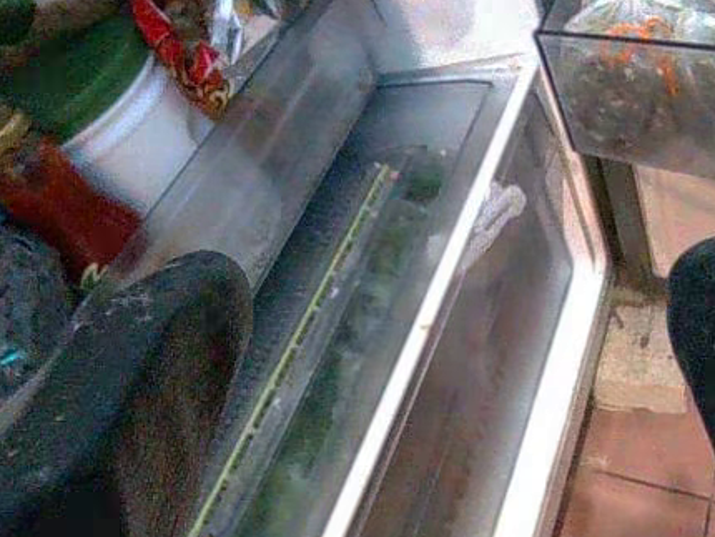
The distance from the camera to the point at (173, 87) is 40 cm.
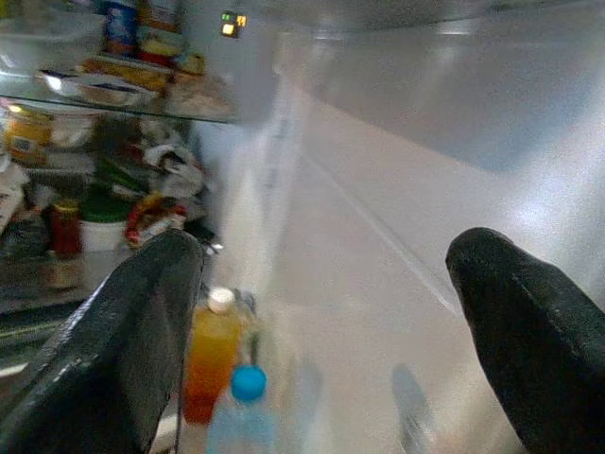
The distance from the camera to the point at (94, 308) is 6 cm.
